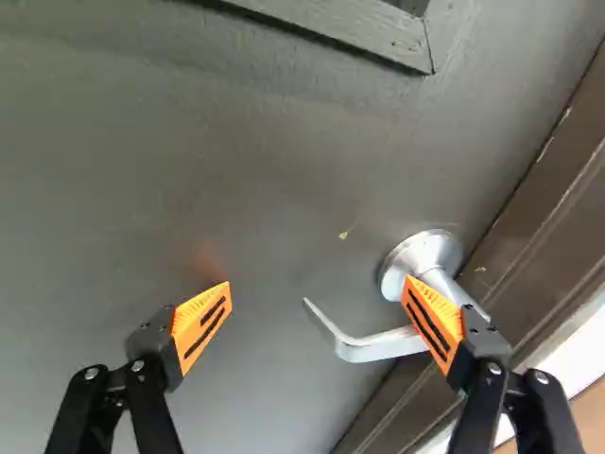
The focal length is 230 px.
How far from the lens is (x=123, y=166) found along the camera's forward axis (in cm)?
11.6

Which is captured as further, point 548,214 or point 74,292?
point 548,214

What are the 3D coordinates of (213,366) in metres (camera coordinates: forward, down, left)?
(0.220, 0.128, 0.097)

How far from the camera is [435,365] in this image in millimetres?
270

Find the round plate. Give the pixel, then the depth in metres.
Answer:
(420, 254), 0.204 metres

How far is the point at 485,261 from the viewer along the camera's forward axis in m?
0.22

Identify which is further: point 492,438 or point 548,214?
point 548,214

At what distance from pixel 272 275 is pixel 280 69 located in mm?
136

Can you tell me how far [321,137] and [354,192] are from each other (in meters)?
0.05

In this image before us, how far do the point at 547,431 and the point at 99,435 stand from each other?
0.17m

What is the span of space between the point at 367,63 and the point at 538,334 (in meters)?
0.25

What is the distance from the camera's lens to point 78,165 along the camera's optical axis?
0.11 meters

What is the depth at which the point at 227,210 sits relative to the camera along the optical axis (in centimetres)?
14.4

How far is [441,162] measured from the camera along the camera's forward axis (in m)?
0.17

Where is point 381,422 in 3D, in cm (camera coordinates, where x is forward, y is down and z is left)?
(35.0, 29.4, -11.0)

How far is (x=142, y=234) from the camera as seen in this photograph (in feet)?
0.45

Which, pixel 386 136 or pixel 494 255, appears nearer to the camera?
pixel 386 136

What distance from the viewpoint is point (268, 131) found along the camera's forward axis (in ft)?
0.42

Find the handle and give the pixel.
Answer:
(364, 351)
